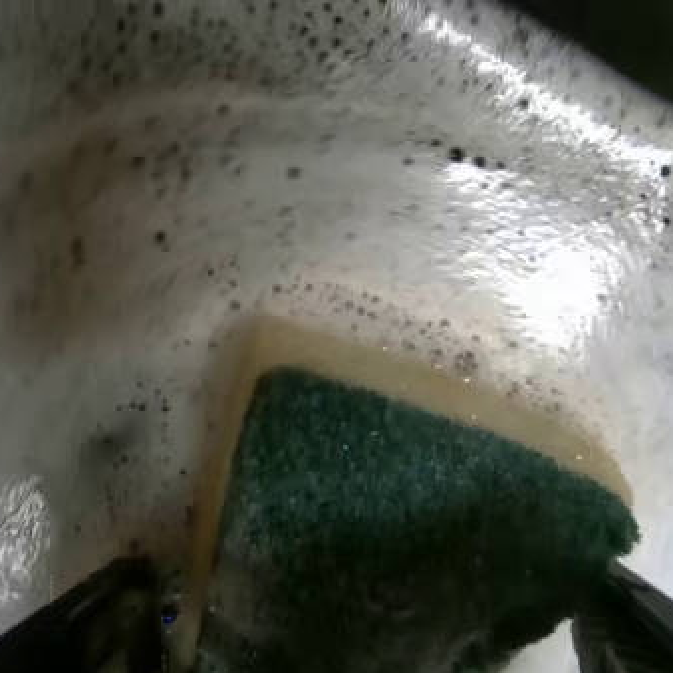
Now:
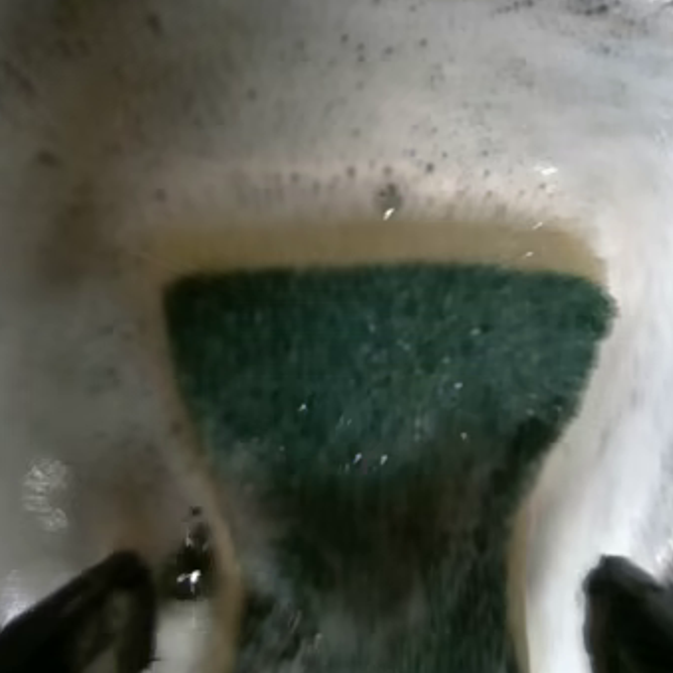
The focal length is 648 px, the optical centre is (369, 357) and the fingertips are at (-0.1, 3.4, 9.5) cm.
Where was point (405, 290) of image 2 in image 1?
[478, 455]
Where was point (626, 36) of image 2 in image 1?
[672, 249]
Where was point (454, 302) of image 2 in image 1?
[512, 480]
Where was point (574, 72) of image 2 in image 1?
[635, 286]
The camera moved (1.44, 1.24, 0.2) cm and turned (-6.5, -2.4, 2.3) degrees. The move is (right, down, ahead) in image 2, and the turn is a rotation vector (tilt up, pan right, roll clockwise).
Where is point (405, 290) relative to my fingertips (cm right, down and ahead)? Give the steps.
In image 1: (478, 455)
Lens distortion: small
Without the rotation = (478, 455) rotated by (6.5, 2.4, -2.3) degrees = (507, 376)
Parallax in x = 507 - 405 = 102 px
Pixels from centre = 507 - 369 = 138 px
Depth = (focal length * move right - pixels from centre * move ahead) / parallax = (648 * 1.44 - 138 * 0.2) / 102 = (933.12 - 27.6) / 102 = 905.52 / 102 = 8.9 cm
Right of the camera = (x - centre x) * depth / focal length = (405 - 369) * 8.9 / 648 = 0.5 cm
Down from the camera = (y - centre y) * depth / focal length = (290 - 357) * 8.9 / 648 = -0.9 cm
From the fingertips = (right, down, depth) - fingertips = (0.5, -0.9, 8.9) - (-0.1, 3.4, 9.5) = (0.6, -4.3, -0.6) cm
Would closing now pinch that exact spot? no
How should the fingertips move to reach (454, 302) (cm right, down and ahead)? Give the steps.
In image 1: (512, 480)
Lens distortion: small
Without the rotation = (512, 480) rotated by (6.5, 2.4, -2.3) degrees = (542, 400)
Parallax in y = 400 - 302 = 98 px
Pixels from centre = 400 - 357 = 43 px
Depth = (focal length * move down - pixels from centre * move ahead) / parallax = (648 * 1.24 - 43 * 0.2) / 98 = (803.52 - 8.6) / 98 = 794.92 / 98 = 8.1 cm
Right of the camera = (x - centre x) * depth / focal length = (454 - 369) * 8.1 / 648 = 1.1 cm
Down from the camera = (y - centre y) * depth / focal length = (302 - 357) * 8.1 / 648 = -0.7 cm
From the fingertips = (right, down, depth) - fingertips = (1.1, -0.7, 8.1) - (-0.1, 3.4, 9.5) = (1.2, -4.1, -1.4) cm
Would closing now pinch that exact spot? no
